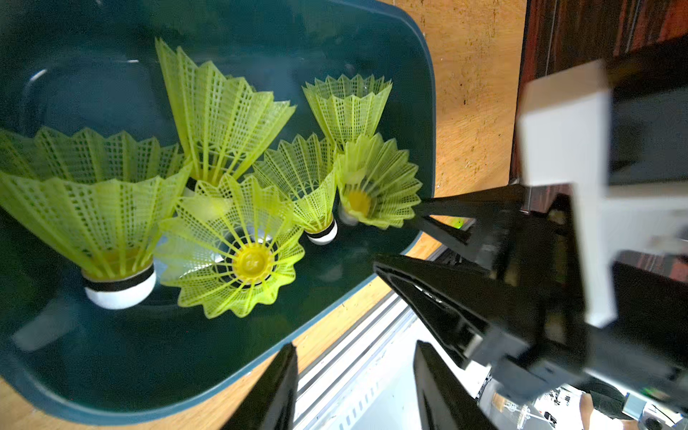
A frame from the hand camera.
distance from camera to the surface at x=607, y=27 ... 16.3 inches.
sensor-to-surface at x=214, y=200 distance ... 5.2 inches.
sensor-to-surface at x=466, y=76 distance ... 13.9 inches.
